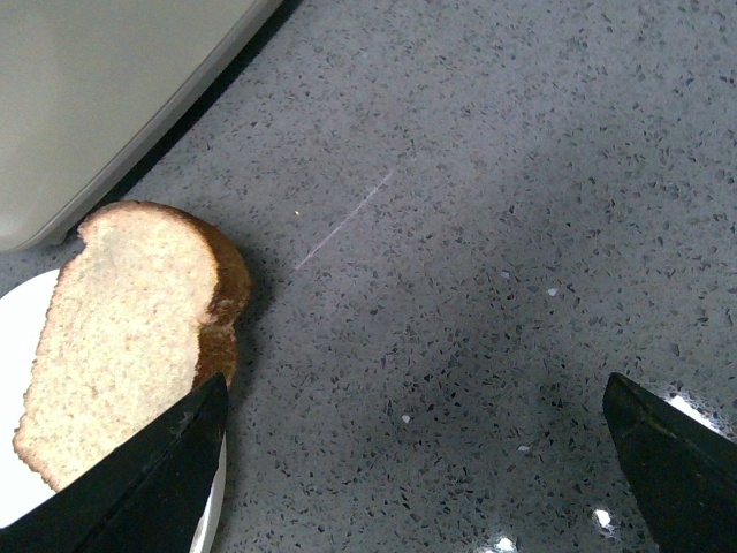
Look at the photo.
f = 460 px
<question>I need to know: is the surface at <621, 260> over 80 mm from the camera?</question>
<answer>Yes.</answer>
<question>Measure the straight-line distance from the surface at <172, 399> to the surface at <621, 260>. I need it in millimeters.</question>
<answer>168 mm.</answer>
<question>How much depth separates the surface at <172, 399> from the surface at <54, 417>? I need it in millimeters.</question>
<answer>36 mm.</answer>
